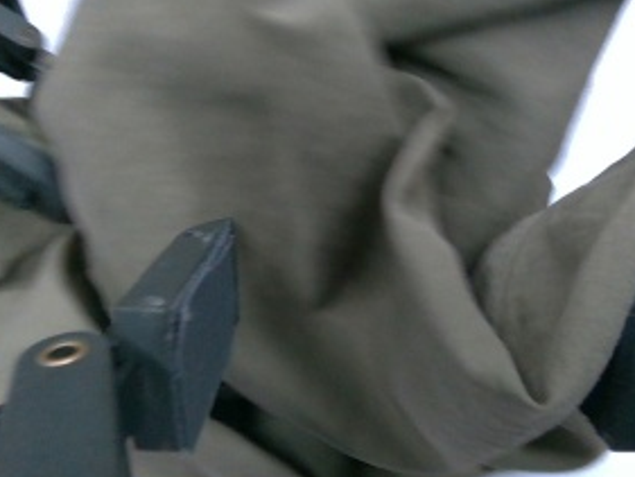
Give me the depth of the point at (154, 358).

6.8 cm

Are the camera and the point at (249, 179) less than 20 cm apart? (Y/N)

Y

Give me the range from the camera to the point at (547, 46).

8.8 cm

How far is the point at (163, 145) from where the picture was taken?

9.8 cm

Calculate the distance from the point at (249, 179) to the point at (163, 145).

1.8 cm

So how far is the point at (367, 71) from the point at (367, 150)?

1.5 cm

Estimate the distance between the camera and the point at (197, 177).

10.1 cm

